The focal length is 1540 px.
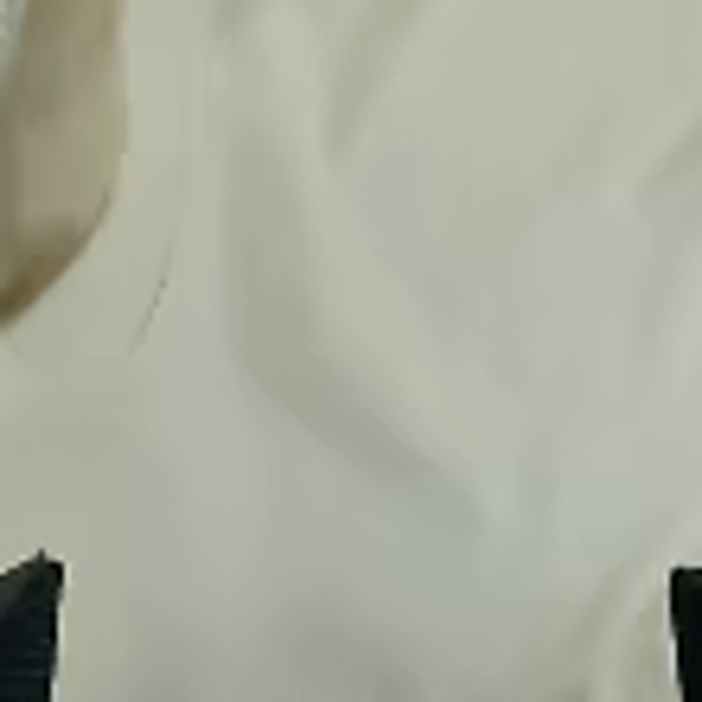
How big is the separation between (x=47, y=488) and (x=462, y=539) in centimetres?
11.7

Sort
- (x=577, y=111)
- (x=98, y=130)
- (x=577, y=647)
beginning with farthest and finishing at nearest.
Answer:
(x=577, y=647) → (x=577, y=111) → (x=98, y=130)

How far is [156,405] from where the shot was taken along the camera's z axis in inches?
12.19

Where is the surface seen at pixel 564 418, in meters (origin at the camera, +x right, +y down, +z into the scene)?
(0.053, 0.017, 0.383)

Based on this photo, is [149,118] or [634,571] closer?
[149,118]

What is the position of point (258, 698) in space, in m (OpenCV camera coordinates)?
(-0.022, 0.082, 0.359)

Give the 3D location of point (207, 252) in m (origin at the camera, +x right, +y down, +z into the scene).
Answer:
(-0.028, -0.019, 0.303)

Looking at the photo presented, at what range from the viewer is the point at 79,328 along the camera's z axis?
29.3cm

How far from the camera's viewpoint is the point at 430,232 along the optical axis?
1.096 ft

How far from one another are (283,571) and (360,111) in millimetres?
106

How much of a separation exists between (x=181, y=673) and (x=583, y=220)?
0.140 m

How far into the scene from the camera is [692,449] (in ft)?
1.370

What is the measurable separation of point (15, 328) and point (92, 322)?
0.015 meters

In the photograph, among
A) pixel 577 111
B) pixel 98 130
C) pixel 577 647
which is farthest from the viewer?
pixel 577 647

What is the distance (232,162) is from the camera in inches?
11.76

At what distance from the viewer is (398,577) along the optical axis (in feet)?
1.214

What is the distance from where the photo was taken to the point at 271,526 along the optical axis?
0.341m

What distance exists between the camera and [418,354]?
345 mm

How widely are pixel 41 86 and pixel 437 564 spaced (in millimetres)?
164

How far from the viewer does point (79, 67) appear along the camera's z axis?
27.3 centimetres

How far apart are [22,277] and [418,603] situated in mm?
144

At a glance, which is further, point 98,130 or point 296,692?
point 296,692
